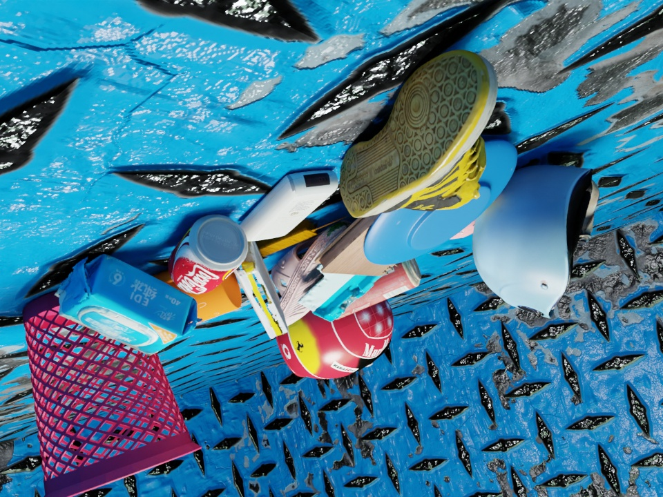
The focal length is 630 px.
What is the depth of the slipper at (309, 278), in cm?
92.2
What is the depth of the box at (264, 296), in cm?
81.9
